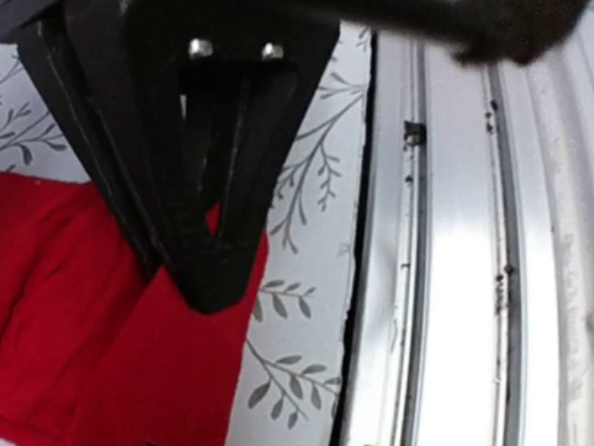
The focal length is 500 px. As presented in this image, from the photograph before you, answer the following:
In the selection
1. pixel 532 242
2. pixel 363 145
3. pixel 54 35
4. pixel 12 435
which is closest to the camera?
pixel 54 35

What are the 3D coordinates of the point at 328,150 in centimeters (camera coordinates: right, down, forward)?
(1.0, -2.4, 16.4)

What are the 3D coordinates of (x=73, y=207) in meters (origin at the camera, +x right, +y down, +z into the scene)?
(-0.073, -0.005, 0.151)

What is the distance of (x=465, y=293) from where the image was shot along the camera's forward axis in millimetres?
137

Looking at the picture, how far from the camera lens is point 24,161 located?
0.566 ft

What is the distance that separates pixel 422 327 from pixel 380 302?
1.4 cm

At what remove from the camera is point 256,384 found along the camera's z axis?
0.425 ft

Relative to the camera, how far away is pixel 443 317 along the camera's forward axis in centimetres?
13.5

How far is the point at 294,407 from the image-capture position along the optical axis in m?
0.126

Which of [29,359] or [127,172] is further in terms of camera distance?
[29,359]

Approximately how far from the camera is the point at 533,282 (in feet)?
0.448

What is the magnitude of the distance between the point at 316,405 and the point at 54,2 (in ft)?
0.379

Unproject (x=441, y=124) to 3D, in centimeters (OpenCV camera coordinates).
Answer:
(5.1, -3.4, 16.7)

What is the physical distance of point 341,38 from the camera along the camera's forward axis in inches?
7.49

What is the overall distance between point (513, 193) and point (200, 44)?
0.111 meters

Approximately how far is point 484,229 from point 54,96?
0.413ft

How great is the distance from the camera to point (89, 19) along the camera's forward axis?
8.1cm

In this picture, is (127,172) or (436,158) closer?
(127,172)

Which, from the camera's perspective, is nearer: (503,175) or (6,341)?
(6,341)

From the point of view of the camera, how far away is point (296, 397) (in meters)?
0.127

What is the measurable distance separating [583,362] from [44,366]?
0.510 feet

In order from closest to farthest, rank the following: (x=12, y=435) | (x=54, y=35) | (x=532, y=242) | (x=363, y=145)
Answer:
(x=54, y=35)
(x=12, y=435)
(x=532, y=242)
(x=363, y=145)

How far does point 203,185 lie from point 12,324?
0.249 feet
